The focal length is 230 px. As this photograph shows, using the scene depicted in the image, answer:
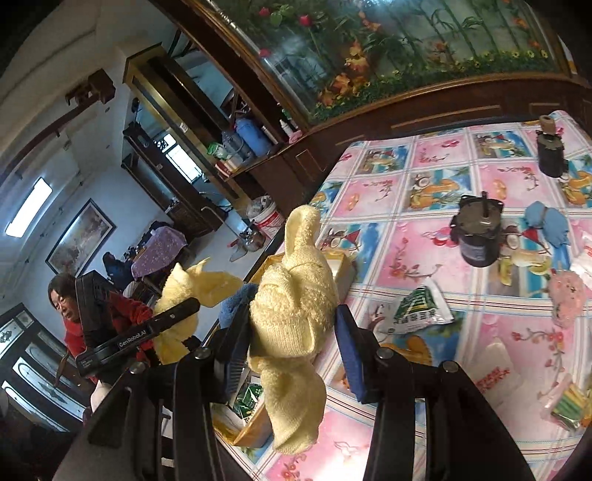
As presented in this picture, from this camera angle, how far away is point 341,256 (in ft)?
1.022

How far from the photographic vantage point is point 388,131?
1.096 m

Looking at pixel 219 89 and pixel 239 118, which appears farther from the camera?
pixel 219 89

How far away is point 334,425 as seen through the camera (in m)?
0.187

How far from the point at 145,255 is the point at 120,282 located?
68.3 cm

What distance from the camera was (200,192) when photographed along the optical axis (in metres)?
3.858

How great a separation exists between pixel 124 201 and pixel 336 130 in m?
4.801

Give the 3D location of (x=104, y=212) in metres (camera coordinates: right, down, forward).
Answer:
(-4.058, -0.837, 3.616)

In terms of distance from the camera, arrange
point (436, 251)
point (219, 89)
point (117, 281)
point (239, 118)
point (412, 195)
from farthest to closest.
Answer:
point (219, 89) → point (117, 281) → point (239, 118) → point (412, 195) → point (436, 251)

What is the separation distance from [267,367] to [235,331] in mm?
30

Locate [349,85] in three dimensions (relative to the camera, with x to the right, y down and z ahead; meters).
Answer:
(0.321, -0.945, 1.021)

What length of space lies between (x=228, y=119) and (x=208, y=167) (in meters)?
0.554

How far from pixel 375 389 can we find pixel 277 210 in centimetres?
204.3

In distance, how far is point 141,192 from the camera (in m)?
4.177

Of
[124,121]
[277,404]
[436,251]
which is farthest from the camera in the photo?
[124,121]

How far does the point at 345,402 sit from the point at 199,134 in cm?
228.7

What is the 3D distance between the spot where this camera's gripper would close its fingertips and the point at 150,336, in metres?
0.159

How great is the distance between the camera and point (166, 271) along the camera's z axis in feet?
12.056

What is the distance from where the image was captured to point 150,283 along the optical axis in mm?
3195

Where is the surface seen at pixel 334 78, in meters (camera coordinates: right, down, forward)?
(0.240, -1.007, 1.036)

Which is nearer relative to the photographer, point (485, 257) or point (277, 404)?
point (277, 404)

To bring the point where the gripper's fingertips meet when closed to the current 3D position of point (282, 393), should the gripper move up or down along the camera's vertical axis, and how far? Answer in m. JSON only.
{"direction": "down", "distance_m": 0.038}

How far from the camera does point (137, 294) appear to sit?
3150 mm

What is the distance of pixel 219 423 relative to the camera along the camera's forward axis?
0.240 meters

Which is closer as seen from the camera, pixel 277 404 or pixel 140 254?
pixel 277 404

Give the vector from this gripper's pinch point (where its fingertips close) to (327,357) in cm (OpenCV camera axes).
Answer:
(4.1, 9.4, 12.7)

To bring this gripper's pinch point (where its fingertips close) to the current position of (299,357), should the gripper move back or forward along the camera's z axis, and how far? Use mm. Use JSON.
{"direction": "back", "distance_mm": 26}
